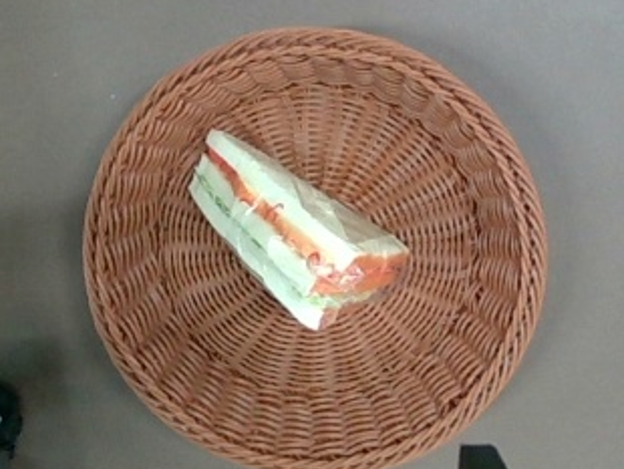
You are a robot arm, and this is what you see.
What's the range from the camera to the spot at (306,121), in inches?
I'd say 20.2 in.
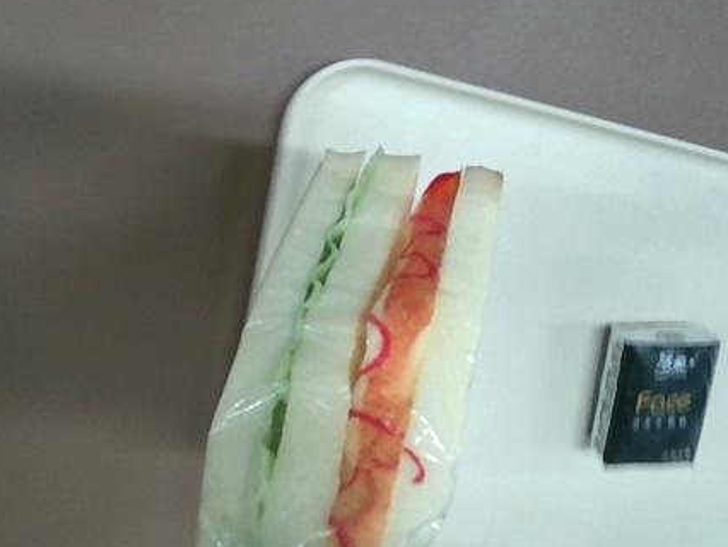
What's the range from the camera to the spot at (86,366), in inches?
I'd say 12.6 in.
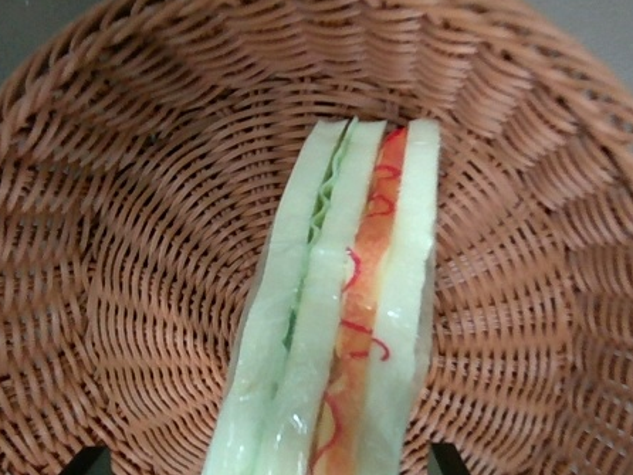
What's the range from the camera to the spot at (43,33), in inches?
I'd say 9.6 in.
